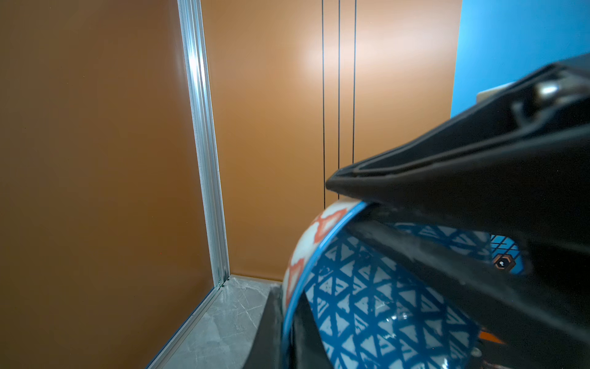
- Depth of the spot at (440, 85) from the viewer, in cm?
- 44.9 centimetres from the camera.
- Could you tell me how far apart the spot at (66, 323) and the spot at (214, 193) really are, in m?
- That's roughly 0.378 metres.
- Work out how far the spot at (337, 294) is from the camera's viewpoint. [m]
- Roughly 0.130 metres.
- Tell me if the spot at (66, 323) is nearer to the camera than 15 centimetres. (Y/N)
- N.
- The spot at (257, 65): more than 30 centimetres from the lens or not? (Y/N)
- Y.
